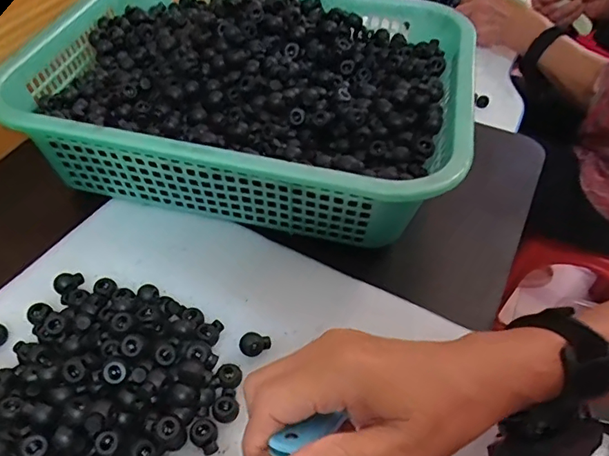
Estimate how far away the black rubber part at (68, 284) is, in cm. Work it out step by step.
Opposite edges: (53, 288), (82, 275)
Real size ≈ 2.5 cm
Size in pixels = √((82 - 53)² + (288 - 275)²) = 32 px
Focal length ≈ 480 px
Depth = focal length · real size / size in pixels = 480 · 2.5 / 32 = 37.5 cm
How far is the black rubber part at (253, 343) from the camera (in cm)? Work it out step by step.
Opposite edges: (238, 344), (271, 344)
Real size ≈ 2.4 cm
Size in pixels = 271 - 238 = 33 px
Depth = focal length · real size / size in pixels = 480 · 2.4 / 33 = 34.9 cm
